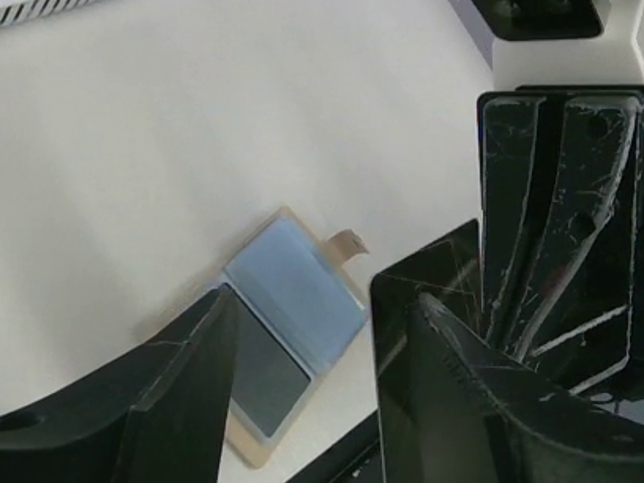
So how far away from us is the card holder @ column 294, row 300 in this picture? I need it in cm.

41.6 centimetres

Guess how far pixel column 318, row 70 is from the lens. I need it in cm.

54.6 centimetres

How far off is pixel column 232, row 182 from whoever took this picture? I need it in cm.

43.4 centimetres

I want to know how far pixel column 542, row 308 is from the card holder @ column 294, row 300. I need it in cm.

23.3 centimetres

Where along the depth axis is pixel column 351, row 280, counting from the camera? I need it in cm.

46.1 centimetres

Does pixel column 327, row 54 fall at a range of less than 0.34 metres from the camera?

no

